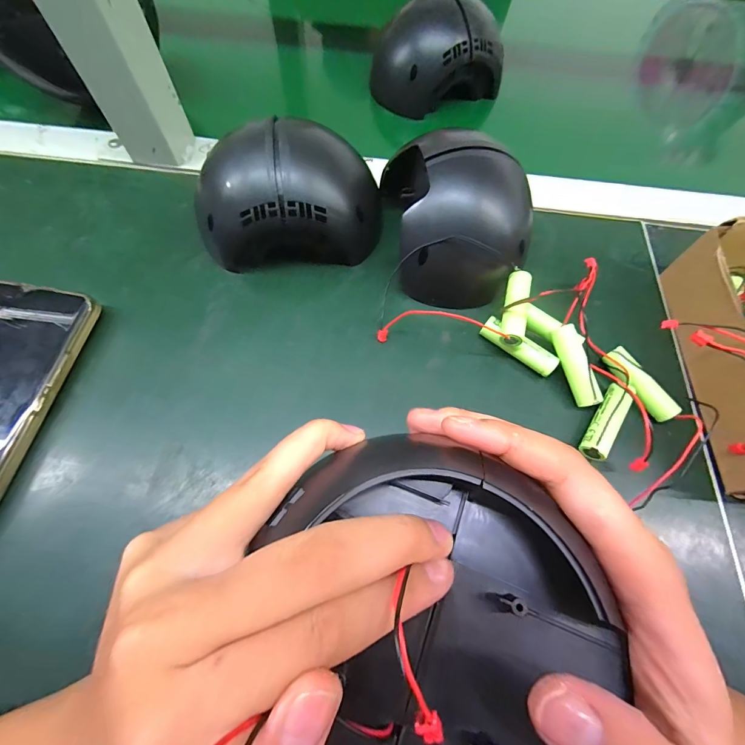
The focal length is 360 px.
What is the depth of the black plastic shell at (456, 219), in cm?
24.2
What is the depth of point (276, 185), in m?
0.205
